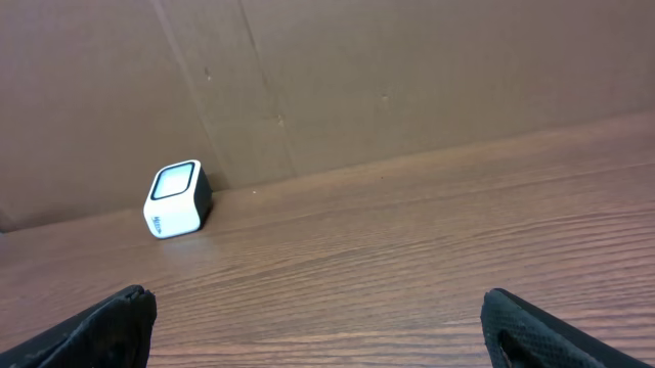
Depth of the brown cardboard wall @ [358, 72] from the viewer, in centimeters?
Roughly 56 centimetres from the viewpoint.
Determine whether the spot at pixel [560, 311] is positioned at a distance of less than 40 centimetres from the camera. Return a boolean.
true
Can you estimate how far the spot at pixel [162, 266] is from the scanner @ [176, 199], in centimeters?
Around 11 centimetres.
Depth to the scanner @ [176, 199], please. Report lengths in centimeters.
54 centimetres, roughly.
